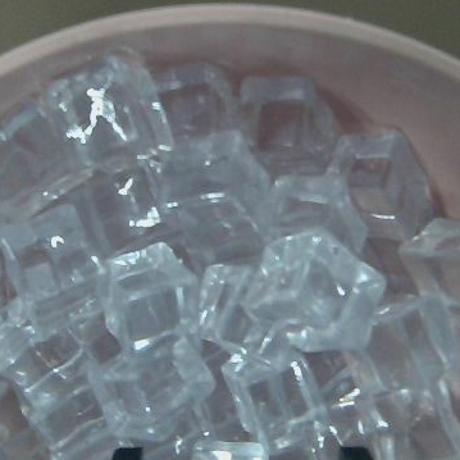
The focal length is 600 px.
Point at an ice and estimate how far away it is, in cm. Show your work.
Location: (291, 128)
Opposite edges: (288, 77), (291, 172)
Size in pixels = sqrt((291 - 288)^2 + (172 - 77)^2) = 95 px
Real size: about 2.5 cm
Distance = focal length * real size / size in pixels = 600 * 2.5 / 95 = 15.8 cm
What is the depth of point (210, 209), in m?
0.152
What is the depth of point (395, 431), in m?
0.166
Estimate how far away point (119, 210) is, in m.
0.151
